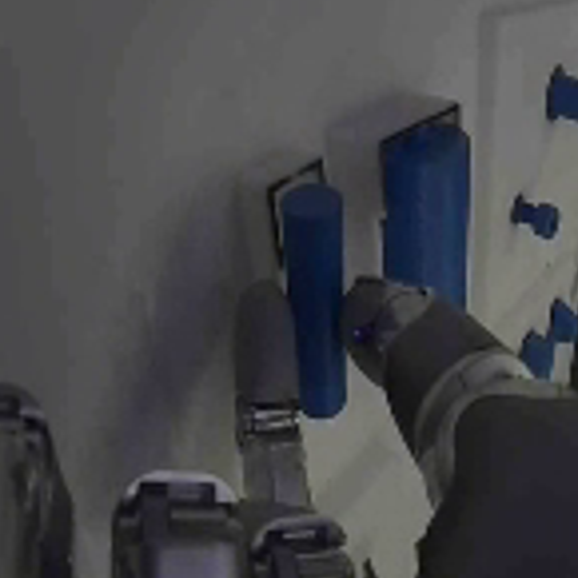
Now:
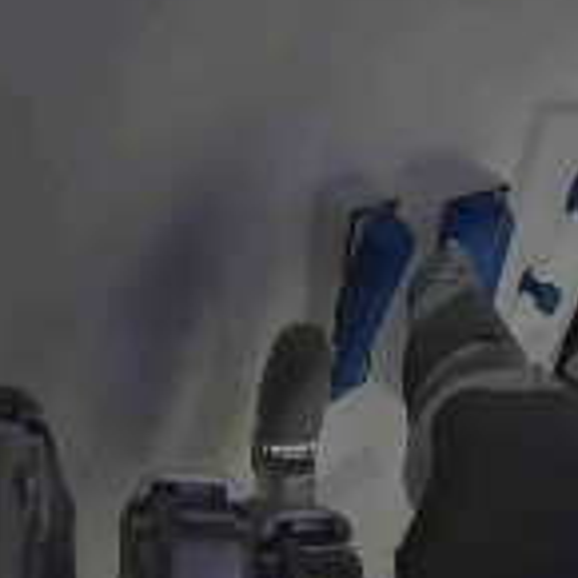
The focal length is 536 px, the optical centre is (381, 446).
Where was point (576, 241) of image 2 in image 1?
[570, 151]
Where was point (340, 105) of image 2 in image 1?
[242, 74]
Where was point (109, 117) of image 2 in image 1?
out of view
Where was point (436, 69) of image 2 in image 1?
[350, 3]
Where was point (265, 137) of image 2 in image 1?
[161, 135]
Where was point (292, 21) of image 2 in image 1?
[160, 4]
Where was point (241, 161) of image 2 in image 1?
[139, 169]
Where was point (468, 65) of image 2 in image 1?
out of view
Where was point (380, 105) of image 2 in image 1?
[291, 61]
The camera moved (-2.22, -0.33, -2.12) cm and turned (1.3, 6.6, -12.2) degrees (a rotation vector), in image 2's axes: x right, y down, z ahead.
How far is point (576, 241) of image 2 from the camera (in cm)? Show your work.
In image 1: (570, 151)
Lens distortion: too large to triangulate
Estimated depth ~ 33.4 cm
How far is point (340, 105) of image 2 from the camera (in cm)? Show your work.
In image 1: (242, 74)
Lens distortion: too large to triangulate
Estimated depth ~ 14.7 cm
